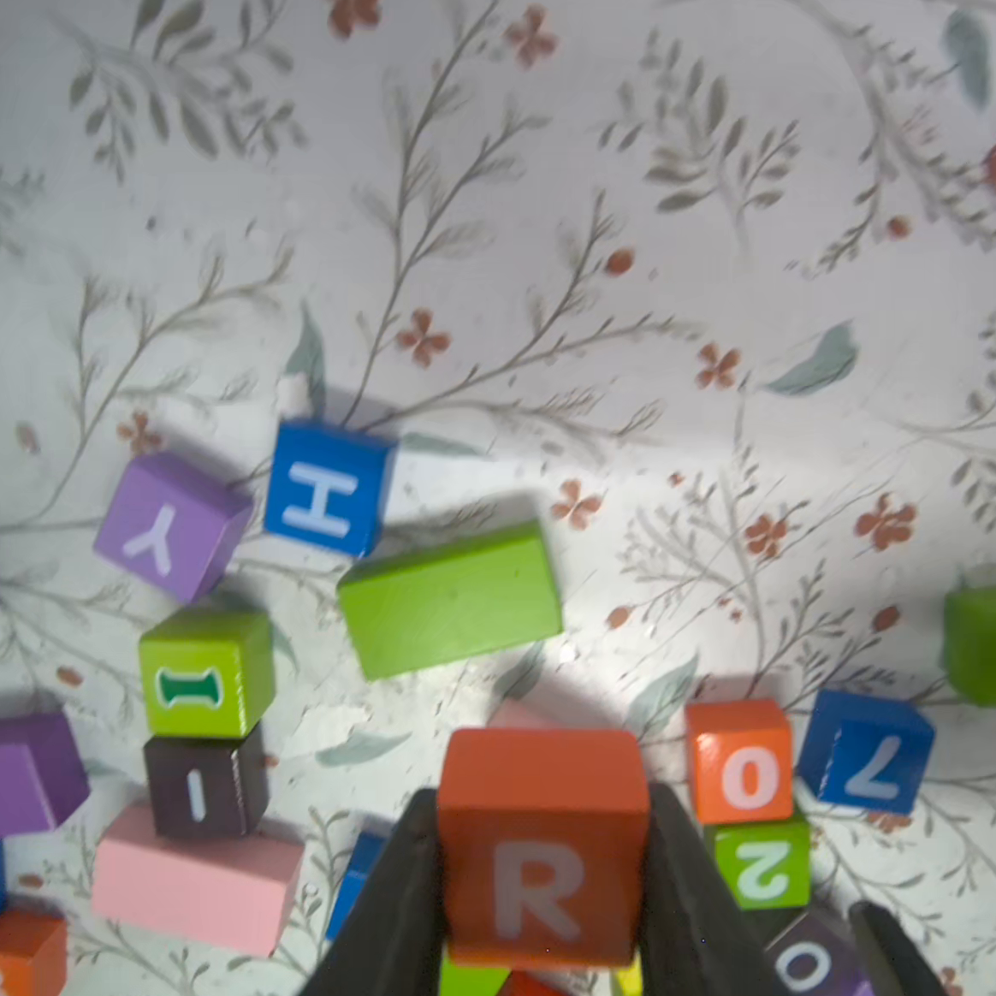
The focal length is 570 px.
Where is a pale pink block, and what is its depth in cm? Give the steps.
Pixel: (210, 892)
Edges: (97, 854), (292, 904)
Size in pixels = √((292 − 97)² + (904 − 854)²) = 201 px
Real size ≈ 6.2 cm
Depth = focal length × real size ÷ size in pixels = 570 × 6.2 ÷ 201 = 17.6 cm
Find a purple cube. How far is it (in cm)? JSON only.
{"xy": [175, 522], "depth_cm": 16.0}
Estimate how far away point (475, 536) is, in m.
0.175
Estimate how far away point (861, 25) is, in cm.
15.1
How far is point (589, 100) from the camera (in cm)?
15.3
